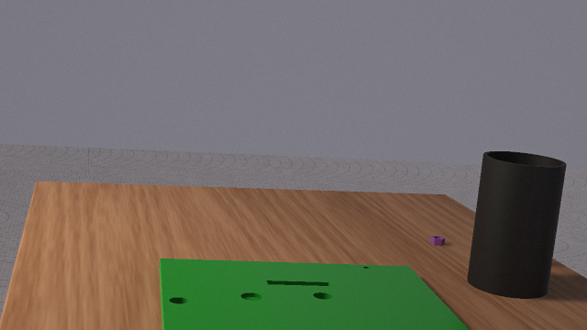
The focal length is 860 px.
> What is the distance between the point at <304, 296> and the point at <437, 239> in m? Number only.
0.26
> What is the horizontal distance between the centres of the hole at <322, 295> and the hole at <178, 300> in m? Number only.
0.11
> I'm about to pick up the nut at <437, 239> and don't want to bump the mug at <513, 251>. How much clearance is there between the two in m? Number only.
0.06
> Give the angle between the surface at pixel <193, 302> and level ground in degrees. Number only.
1
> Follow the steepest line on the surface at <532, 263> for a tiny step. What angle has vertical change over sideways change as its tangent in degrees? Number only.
90
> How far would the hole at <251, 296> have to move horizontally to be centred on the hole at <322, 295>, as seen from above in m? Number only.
0.06
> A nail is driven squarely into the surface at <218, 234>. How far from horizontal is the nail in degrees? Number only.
90
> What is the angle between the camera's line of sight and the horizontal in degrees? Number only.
11
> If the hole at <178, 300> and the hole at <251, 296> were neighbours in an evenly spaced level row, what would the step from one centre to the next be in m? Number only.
0.06
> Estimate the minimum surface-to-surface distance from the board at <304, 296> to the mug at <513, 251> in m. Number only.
0.05
